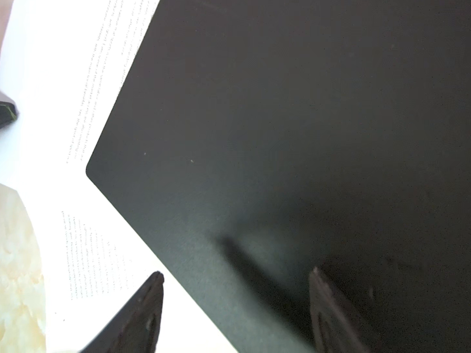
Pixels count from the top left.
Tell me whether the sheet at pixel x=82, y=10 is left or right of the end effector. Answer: left
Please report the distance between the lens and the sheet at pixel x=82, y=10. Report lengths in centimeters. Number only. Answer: 18.9
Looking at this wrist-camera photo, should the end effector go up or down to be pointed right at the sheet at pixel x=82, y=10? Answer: up
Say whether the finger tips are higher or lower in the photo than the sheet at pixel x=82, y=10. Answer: lower
